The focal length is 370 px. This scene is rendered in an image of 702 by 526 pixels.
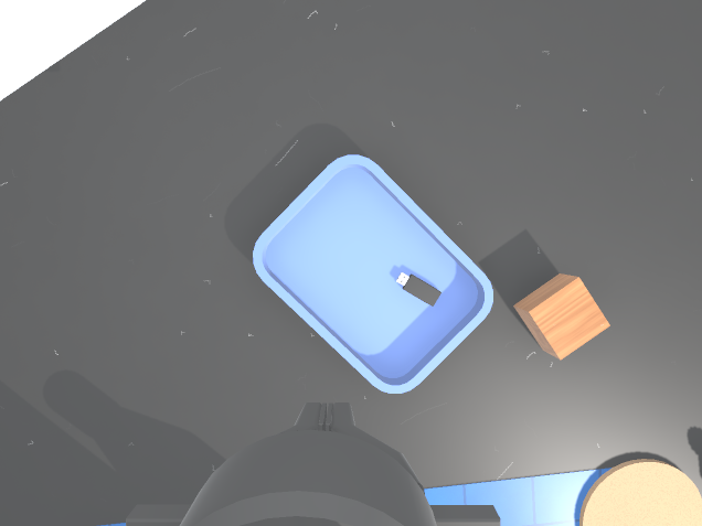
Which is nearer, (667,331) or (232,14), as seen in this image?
(232,14)

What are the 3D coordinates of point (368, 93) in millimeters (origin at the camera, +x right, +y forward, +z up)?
(13, 267, 124)

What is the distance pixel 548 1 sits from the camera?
267mm

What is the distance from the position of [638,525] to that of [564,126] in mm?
326

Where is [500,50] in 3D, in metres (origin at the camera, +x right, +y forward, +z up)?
(0.110, 0.268, 0.157)

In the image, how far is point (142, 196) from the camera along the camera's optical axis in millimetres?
267

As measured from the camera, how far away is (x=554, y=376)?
29.0 centimetres

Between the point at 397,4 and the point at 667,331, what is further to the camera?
the point at 667,331

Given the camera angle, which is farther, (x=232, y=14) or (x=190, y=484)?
(x=190, y=484)

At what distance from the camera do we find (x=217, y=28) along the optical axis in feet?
0.851

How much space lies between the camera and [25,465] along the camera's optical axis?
0.280 m

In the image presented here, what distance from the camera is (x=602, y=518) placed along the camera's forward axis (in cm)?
29.6

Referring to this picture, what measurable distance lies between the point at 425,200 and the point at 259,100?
14.1 cm

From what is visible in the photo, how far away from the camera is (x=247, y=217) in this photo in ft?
0.889

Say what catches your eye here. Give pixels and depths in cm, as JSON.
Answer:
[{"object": "block", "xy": [562, 315], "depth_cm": 26.2}, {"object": "tray", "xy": [359, 270], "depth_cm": 27.4}, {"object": "coaster", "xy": [642, 497], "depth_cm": 29.6}, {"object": "plug", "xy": [418, 288], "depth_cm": 27.2}]

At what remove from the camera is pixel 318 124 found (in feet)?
0.877

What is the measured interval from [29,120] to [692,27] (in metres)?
0.489

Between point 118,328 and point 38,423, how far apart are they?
0.318 ft
